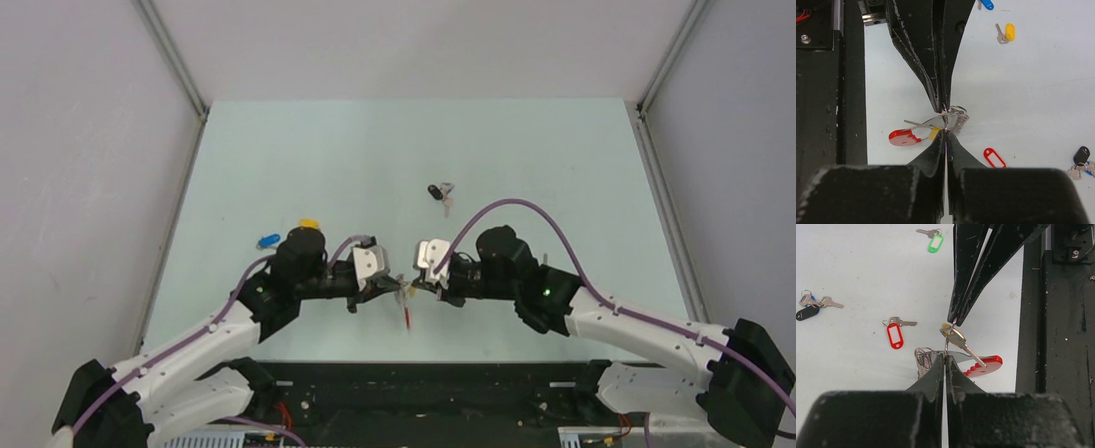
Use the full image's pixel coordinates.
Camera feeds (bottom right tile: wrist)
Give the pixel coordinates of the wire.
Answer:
(946, 341)

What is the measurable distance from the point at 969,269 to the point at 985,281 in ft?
0.040

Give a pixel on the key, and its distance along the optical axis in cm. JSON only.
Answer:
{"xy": [961, 342], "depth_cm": 14.9}

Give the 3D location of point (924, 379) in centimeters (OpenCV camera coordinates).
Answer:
(-1.2, 2.2, 9.5)

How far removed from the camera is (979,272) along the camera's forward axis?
0.108m

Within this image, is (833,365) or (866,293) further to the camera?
(866,293)

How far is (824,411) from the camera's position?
33mm

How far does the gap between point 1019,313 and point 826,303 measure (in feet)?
1.192

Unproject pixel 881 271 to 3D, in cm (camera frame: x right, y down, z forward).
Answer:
(-13.4, -13.5, 37.3)

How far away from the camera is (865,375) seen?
298mm

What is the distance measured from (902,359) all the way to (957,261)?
22.8cm

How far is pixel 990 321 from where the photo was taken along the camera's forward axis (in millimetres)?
315

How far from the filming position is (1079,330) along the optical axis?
0.965 feet

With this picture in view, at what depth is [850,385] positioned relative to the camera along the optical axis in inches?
11.61

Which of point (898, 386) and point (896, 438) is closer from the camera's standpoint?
point (896, 438)

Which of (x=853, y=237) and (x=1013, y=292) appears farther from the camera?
(x=853, y=237)

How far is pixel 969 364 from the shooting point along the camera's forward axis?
287 millimetres

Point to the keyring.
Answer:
(988,363)

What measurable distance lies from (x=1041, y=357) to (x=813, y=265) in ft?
1.617

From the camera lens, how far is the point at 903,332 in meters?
0.321
